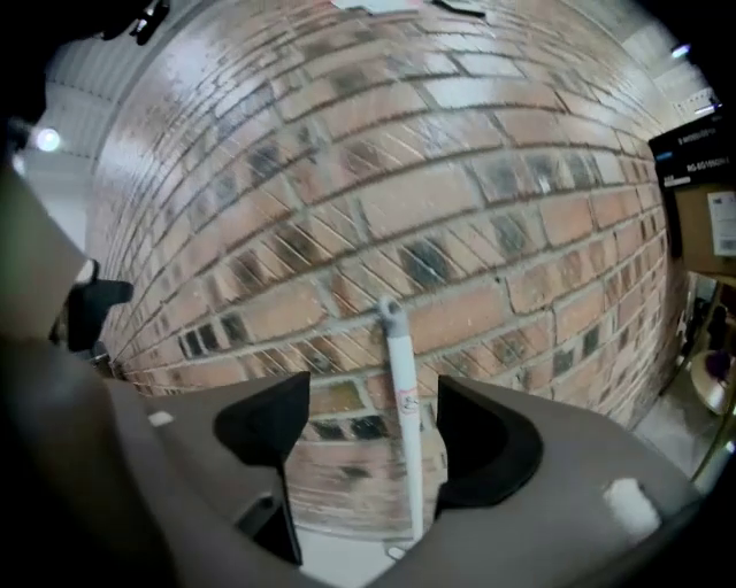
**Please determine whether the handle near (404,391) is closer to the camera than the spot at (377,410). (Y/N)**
Y

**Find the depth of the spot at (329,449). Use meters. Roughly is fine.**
Close to 0.22 m.

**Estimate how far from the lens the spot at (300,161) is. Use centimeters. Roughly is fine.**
It's roughly 16 cm from the lens.

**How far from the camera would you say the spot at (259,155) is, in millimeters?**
That's 158 mm.

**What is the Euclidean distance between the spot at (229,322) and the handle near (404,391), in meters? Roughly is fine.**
About 0.24 m.

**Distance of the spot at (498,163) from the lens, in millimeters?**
Looks like 131 mm.

